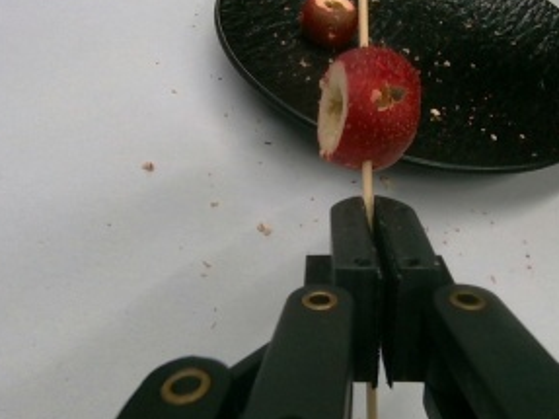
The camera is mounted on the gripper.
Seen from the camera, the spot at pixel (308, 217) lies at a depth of seven inches.
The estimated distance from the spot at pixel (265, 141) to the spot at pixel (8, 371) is five inches.
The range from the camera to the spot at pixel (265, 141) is seven inches.
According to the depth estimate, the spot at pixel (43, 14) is nine inches from the camera.
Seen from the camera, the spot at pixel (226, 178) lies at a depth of seven inches.
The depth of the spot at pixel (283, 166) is seven inches.
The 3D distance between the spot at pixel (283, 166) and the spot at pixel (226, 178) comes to one inch.
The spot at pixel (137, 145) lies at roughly seven inches from the camera.
